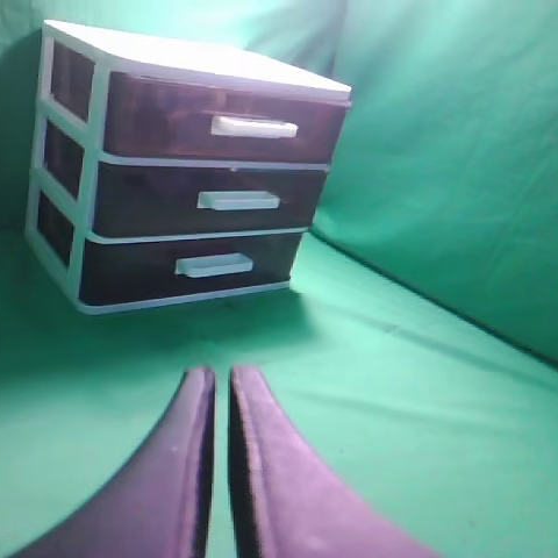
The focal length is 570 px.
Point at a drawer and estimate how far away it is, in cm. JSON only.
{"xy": [215, 119], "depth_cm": 64.0}
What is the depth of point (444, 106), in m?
0.86
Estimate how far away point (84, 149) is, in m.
0.64
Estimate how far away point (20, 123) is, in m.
0.77
